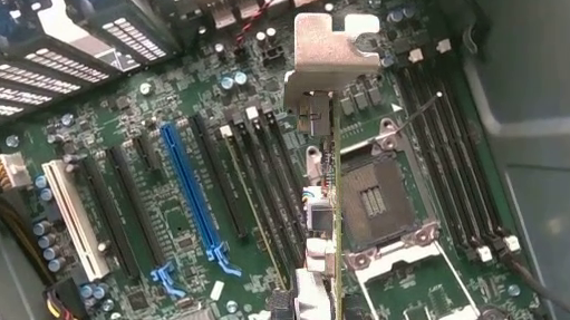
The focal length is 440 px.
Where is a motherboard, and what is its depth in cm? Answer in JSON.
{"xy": [172, 173], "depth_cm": 30.8}
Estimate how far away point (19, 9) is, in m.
0.193
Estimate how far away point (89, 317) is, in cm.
31.0
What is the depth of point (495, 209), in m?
0.309
